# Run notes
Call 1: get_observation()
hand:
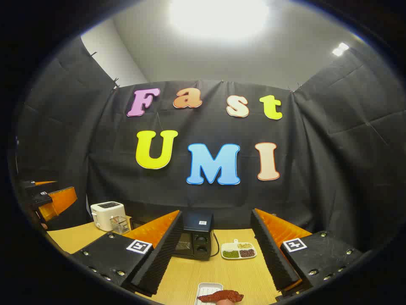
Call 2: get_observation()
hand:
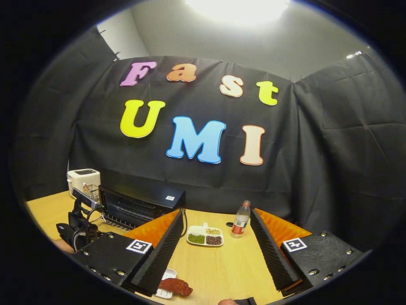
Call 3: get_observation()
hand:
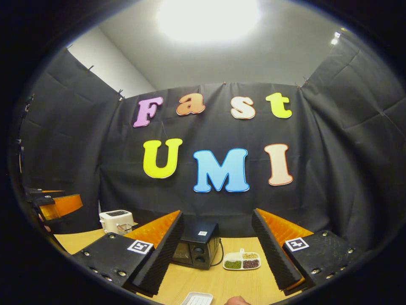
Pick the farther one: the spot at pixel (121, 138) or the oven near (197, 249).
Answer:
the spot at pixel (121, 138)
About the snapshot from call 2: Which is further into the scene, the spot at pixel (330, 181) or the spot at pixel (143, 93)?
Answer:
the spot at pixel (143, 93)
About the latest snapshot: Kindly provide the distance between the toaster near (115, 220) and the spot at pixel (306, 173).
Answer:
126 cm
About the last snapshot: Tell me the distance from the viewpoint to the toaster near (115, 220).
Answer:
56 cm
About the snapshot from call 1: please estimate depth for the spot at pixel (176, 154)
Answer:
95 cm
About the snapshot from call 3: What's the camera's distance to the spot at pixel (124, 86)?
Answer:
184 cm
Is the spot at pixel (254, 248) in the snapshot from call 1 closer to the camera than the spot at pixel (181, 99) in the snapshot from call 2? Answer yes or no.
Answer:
yes
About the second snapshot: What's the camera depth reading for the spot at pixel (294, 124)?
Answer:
93 cm
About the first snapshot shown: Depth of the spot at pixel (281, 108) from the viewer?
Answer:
108 cm
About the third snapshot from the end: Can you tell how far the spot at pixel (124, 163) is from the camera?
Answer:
93 cm
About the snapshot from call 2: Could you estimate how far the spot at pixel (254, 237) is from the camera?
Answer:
47 cm
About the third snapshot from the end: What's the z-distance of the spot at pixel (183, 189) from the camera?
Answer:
88 cm
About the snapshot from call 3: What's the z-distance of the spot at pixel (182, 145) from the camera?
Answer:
99 cm
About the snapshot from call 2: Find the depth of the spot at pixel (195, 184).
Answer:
85 cm
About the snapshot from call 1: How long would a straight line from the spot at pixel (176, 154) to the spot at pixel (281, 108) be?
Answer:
107 cm
